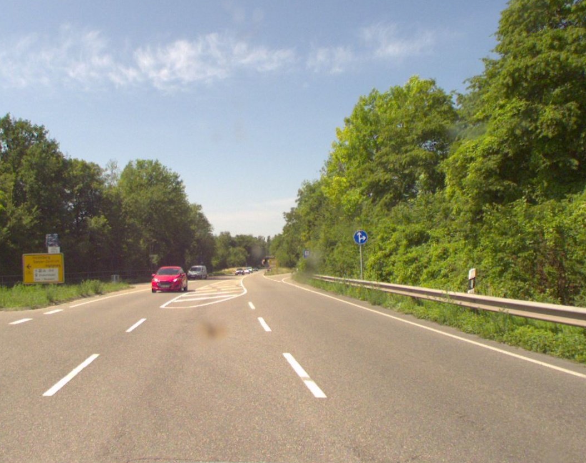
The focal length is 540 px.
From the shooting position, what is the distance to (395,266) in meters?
24.1

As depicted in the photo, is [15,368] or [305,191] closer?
[15,368]

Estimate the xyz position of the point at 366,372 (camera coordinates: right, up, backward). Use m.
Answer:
(0.93, -1.89, -7.49)

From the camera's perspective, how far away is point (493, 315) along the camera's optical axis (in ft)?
35.5

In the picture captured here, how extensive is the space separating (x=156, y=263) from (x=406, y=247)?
173 ft

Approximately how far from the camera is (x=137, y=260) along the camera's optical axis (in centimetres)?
6324

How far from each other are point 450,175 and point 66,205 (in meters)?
46.4

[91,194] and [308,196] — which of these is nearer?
[91,194]

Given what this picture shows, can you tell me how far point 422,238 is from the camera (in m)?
23.9

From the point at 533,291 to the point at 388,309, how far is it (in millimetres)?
4786

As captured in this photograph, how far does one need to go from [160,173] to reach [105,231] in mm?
18502

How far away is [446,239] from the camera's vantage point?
23.9 meters

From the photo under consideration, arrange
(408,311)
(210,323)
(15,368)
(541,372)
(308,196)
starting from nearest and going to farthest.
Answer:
(15,368)
(541,372)
(210,323)
(408,311)
(308,196)

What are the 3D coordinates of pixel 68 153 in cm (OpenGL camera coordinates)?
(-2158, 739, -4904)

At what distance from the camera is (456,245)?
2134 centimetres

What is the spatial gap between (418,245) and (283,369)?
55.8 feet

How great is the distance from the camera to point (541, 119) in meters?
16.4

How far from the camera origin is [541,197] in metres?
17.3

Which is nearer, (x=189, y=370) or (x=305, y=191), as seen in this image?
(x=189, y=370)

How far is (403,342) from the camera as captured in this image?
10.3 meters

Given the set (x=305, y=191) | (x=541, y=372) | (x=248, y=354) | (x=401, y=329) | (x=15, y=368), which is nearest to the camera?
(x=15, y=368)

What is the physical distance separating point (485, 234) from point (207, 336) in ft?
37.2

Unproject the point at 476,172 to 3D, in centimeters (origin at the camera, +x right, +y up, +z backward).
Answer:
(550, 176, -1819)
